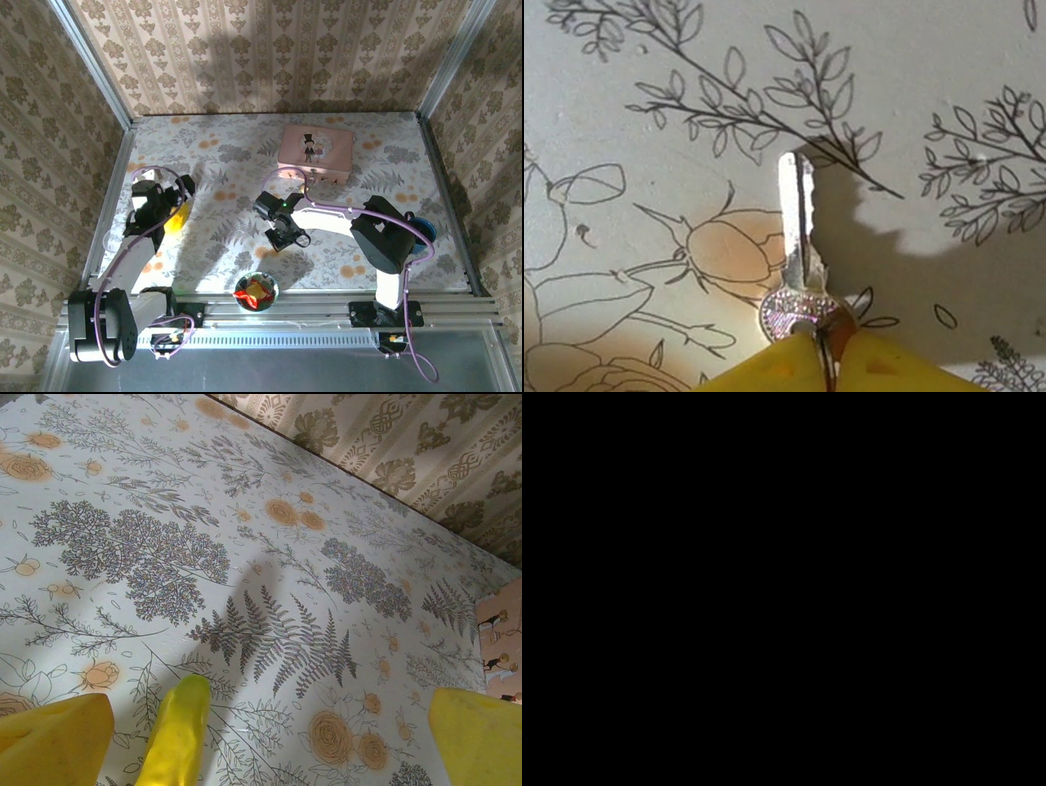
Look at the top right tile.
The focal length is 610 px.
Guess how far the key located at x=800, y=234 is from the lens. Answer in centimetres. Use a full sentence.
The key located at x=800, y=234 lies at roughly 9.0 centimeters from the camera.
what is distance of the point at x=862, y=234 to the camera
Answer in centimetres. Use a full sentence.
Looking through the camera, the point at x=862, y=234 is about 9.1 centimeters away.
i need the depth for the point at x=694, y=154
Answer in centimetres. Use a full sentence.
The point at x=694, y=154 lies at roughly 8.7 centimeters from the camera.
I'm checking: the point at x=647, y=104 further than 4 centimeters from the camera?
Yes
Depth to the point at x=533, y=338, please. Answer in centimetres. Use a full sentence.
The distance between the lens and the point at x=533, y=338 is 10.4 centimeters.
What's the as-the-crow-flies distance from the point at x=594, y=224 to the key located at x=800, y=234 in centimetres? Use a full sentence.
Measured in 3D, the distance from the point at x=594, y=224 to the key located at x=800, y=234 is 3.1 centimeters.
